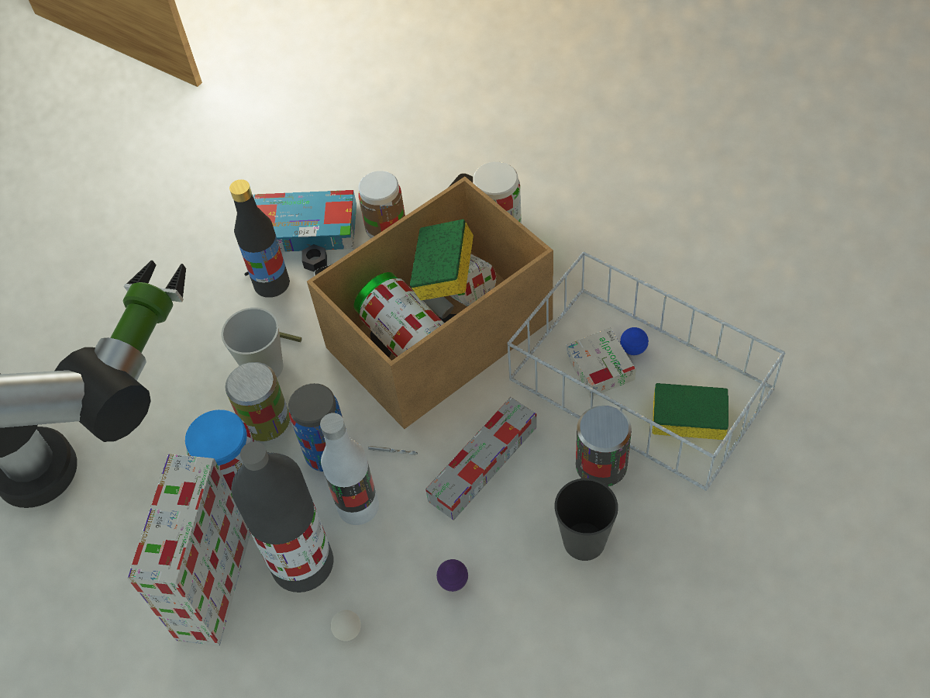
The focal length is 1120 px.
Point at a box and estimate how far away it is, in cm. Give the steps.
Location: (481, 458)
Opposite edges: (437, 507), (526, 407)
Apparent size = √((526 - 437)² + (507 - 407)²) = 134 px
Actual size ≈ 19.8 cm
Distance = focal length × actual size / apparent size = 1120 × 19.8 / 134 = 165.5 cm
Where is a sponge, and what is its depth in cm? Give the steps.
Location: (442, 260)
Opposite edges: (414, 256), (469, 263)
Apparent size = √((469 - 414)² + (263 - 256)²) = 55 px
Actual size ≈ 8.3 cm
Distance = focal length × actual size / apparent size = 1120 × 8.3 / 55 = 169.0 cm
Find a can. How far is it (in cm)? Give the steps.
Location: (258, 400)
Opposite edges: (242, 364), (274, 437)
Apparent size = √((274 - 242)² + (437 - 364)²) = 80 px
Actual size ≈ 12.2 cm
Distance = focal length × actual size / apparent size = 1120 × 12.2 / 80 = 170.8 cm
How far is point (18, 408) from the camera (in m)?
1.442
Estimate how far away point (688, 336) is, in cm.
169.6
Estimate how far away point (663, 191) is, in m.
1.899
